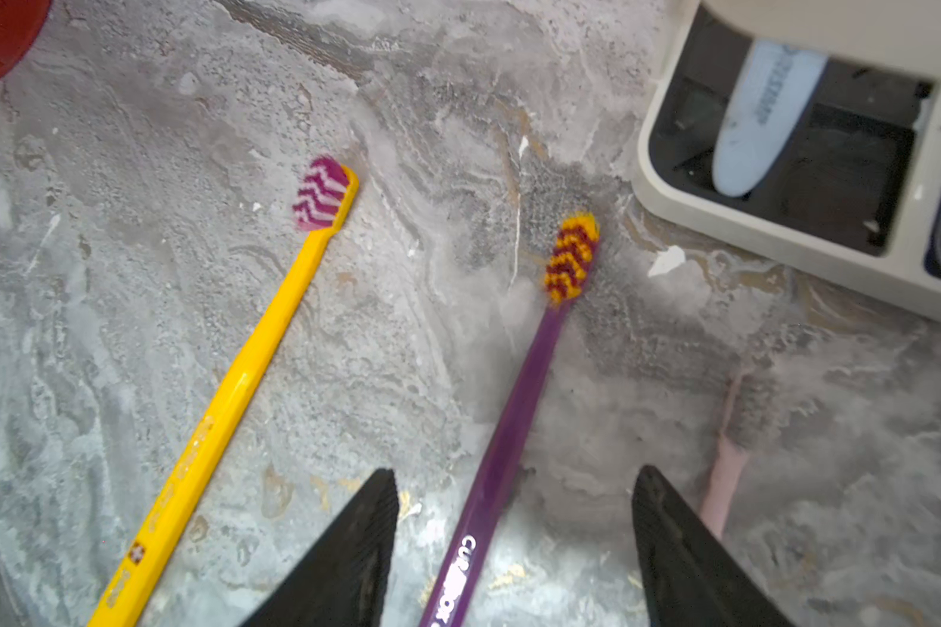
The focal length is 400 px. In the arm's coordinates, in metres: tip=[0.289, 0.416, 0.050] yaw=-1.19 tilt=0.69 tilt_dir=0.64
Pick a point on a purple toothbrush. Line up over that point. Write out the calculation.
Purple toothbrush: pixel (517, 402)
Where the gripper would land: (542, 457)
Error right in the image ≈ -0.008 m
Error up in the image ≈ 0.016 m
Image right, in the arm's axes = (cos(yaw), sin(yaw)) = (cos(-1.19), sin(-1.19)) = (0.372, -0.928)
Image up, in the arm's axes = (-sin(yaw), cos(yaw)) = (0.928, 0.372)
Move = error right × image right + error up × image up = -0.008 × (0.372, -0.928) + 0.016 × (0.928, 0.372) = (0.012, 0.013) m
New position = tip + move = (0.289, 0.416) + (0.012, 0.013) = (0.301, 0.429) m
Distance to move = √(0.012² + 0.013²) = 0.018 m
Lined up already (within 0.02 m)? 0.018 < 0.02, so yes
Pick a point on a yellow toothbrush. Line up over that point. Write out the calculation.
Yellow toothbrush: pixel (235, 387)
Where the gripper would land: (542, 457)
Error right in the image ≈ -0.110 m
Error up in the image ≈ 0.018 m
Image right, in the arm's axes = (cos(yaw), sin(yaw)) = (cos(-1.19), sin(-1.19)) = (0.372, -0.928)
Image up, in the arm's axes = (-sin(yaw), cos(yaw)) = (0.928, 0.372)
Move = error right × image right + error up × image up = -0.110 × (0.372, -0.928) + 0.018 × (0.928, 0.372) = (-0.024, 0.109) m
New position = tip + move = (0.289, 0.416) + (-0.024, 0.109) = (0.265, 0.525) m
Distance to move = √((-0.024)² + 0.109²) = 0.112 m
Lined up already (within 0.02 m)? 0.112 ≥ 0.02, so no
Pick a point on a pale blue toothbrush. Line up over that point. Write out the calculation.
Pale blue toothbrush: pixel (764, 117)
Where the gripper would land: (542, 457)
Error right in the image ≈ 0.059 m
Error up in the image ≈ 0.083 m
Image right, in the arm's axes = (cos(yaw), sin(yaw)) = (cos(-1.19), sin(-1.19)) = (0.372, -0.928)
Image up, in the arm's axes = (-sin(yaw), cos(yaw)) = (0.928, 0.372)
Move = error right × image right + error up × image up = 0.059 × (0.372, -0.928) + 0.083 × (0.928, 0.372) = (0.099, -0.024) m
New position = tip + move = (0.289, 0.416) + (0.099, -0.024) = (0.388, 0.392) m
Distance to move = √(0.099² + (-0.024)²) = 0.102 m
Lined up already (within 0.02 m)? 0.102 ≥ 0.02, so no
